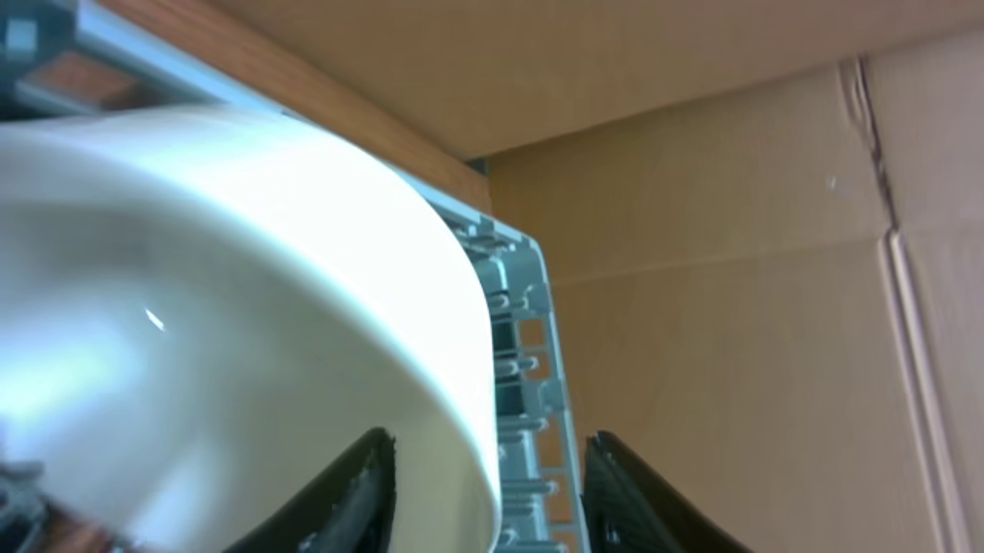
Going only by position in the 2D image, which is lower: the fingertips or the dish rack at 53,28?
In the 2D image, the fingertips appear lower than the dish rack at 53,28.
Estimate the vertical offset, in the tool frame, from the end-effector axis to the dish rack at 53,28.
It's 7.6 centimetres up in the gripper's frame.
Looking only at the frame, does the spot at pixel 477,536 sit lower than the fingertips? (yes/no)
Yes.
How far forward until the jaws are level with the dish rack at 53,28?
Close to 6.6 centimetres.
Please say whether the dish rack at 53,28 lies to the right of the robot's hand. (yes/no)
no
